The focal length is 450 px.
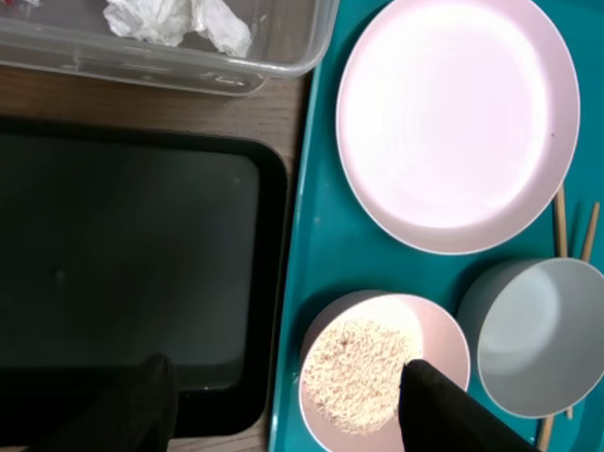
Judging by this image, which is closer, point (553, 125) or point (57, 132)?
point (57, 132)

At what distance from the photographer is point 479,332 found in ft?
1.043

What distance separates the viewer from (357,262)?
12.90 inches

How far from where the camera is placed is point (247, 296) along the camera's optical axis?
314mm

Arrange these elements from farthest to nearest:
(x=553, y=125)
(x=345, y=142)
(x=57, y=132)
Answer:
(x=553, y=125), (x=345, y=142), (x=57, y=132)

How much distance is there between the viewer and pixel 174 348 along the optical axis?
30.6 centimetres

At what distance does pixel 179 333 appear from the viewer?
12.03 inches

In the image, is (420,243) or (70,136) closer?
(70,136)

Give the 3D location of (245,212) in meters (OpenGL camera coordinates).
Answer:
(-0.039, 0.009, -0.304)

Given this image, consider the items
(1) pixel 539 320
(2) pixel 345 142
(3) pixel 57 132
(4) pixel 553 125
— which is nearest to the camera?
(3) pixel 57 132

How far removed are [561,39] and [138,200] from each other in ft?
1.010

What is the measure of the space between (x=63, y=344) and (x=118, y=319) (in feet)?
0.124

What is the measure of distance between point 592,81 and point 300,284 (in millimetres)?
277

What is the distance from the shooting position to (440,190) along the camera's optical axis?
0.331 m

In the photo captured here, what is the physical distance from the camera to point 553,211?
1.181 feet

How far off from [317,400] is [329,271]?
90 millimetres

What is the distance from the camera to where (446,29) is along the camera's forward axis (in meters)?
0.312

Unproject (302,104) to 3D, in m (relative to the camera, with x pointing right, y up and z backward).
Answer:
(0.000, 0.082, -0.303)

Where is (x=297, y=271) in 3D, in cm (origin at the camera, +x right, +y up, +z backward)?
(-0.3, -3.2, -31.7)

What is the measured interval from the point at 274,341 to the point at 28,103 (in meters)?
0.217

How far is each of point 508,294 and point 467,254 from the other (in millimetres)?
64

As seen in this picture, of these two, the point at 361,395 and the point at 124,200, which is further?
the point at 361,395

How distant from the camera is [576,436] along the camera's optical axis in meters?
0.407
